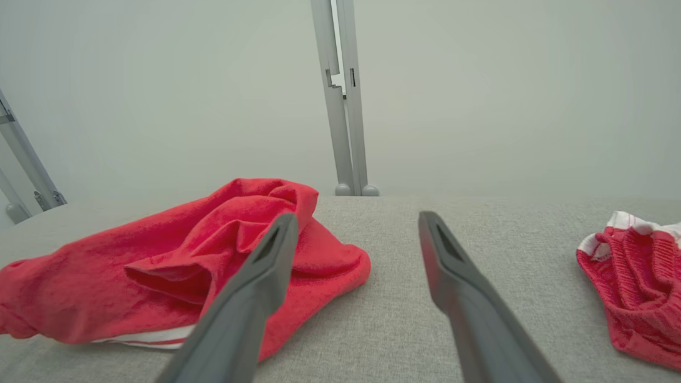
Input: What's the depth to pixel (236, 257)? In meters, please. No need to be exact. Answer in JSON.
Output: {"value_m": 0.21}
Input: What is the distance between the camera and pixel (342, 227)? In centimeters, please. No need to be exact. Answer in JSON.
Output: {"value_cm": 35}
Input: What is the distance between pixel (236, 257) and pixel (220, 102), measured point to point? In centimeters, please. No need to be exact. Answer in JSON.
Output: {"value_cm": 62}
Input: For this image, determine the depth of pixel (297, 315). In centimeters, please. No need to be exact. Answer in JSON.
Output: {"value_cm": 21}
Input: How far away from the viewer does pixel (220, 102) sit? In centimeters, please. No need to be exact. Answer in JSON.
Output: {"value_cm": 73}
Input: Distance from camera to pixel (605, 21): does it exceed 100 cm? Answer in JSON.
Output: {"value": false}
